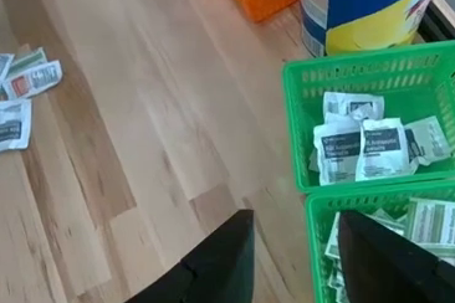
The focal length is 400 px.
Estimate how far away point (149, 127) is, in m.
0.39
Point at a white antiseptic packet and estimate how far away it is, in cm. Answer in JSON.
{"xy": [337, 135], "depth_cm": 34.8}
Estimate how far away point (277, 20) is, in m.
0.42
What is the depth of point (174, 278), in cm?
6.7
